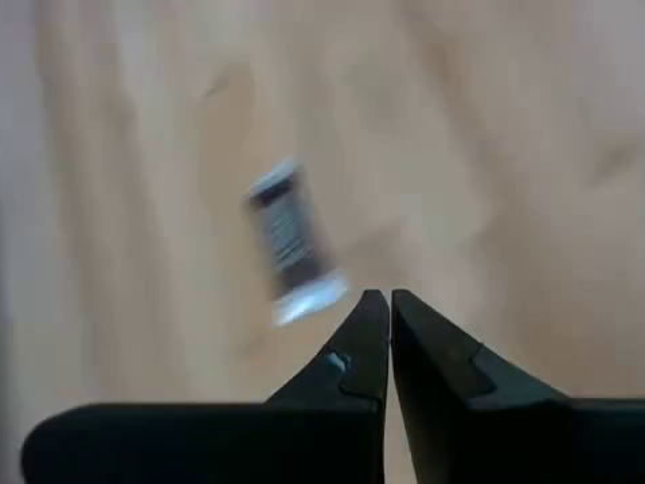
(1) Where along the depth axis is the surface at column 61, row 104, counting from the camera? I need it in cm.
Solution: 31.7 cm.
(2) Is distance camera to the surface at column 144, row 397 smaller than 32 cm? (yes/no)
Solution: Yes.
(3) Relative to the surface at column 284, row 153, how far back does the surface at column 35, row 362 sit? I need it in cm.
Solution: 3.6 cm.
